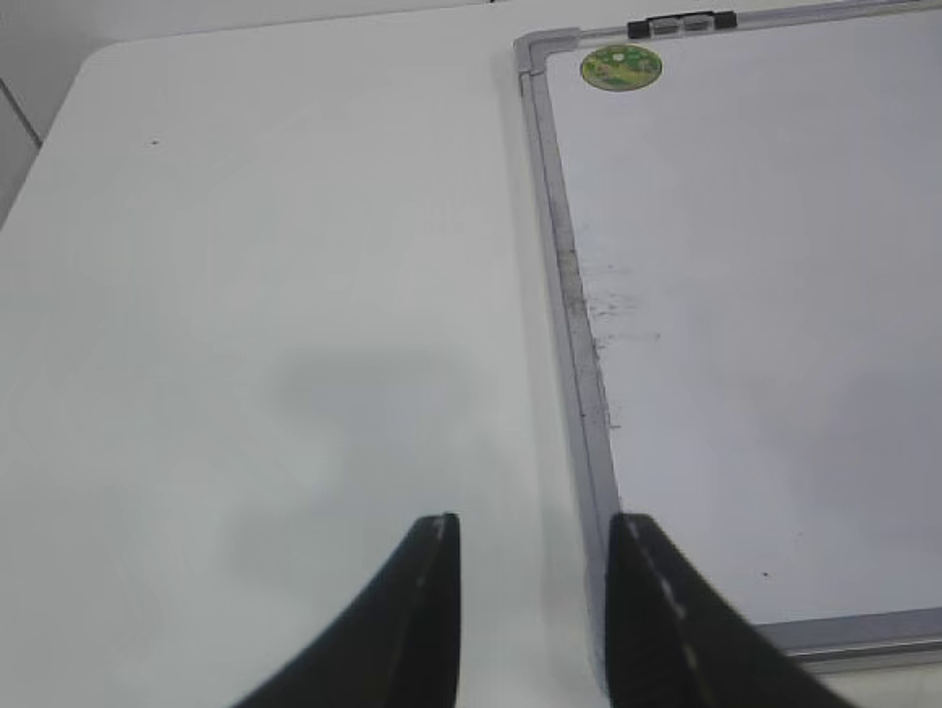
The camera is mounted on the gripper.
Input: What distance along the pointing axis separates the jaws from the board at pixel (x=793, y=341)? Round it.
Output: About 11 in
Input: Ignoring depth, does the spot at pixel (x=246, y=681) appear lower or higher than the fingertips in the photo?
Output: Lower
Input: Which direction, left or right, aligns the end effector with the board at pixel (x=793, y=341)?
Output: Right
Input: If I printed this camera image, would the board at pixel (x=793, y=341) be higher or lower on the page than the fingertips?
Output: Higher
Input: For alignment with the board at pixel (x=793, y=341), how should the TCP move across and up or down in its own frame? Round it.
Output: 5 in right; 2 in down
